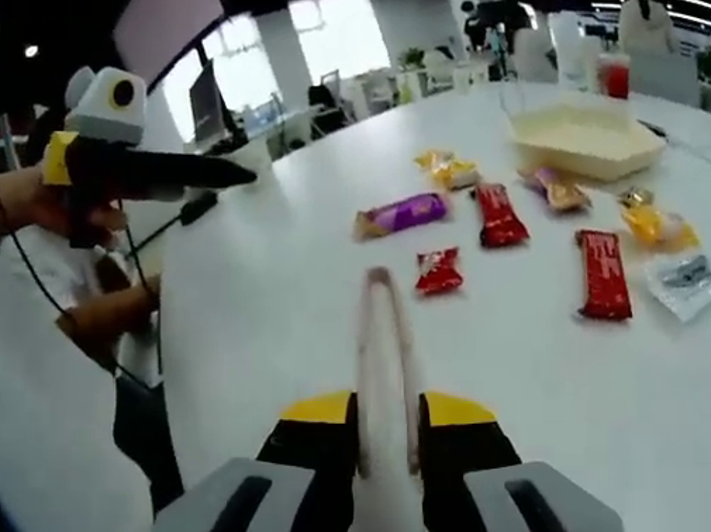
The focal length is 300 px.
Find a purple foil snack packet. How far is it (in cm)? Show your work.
Position in the image: (420, 209)
Endpoints: (354, 228), (446, 202)
Apparent size = sqrt((446 - 354)^2 + (228 - 202)^2) = 96 px
True size: about 8.6 cm
Distance = focal length * true size / apparent size = 300 * 8.6 / 96 = 26.9 cm
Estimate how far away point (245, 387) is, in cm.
16.3
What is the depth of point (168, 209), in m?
3.459
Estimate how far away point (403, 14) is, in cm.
421.6
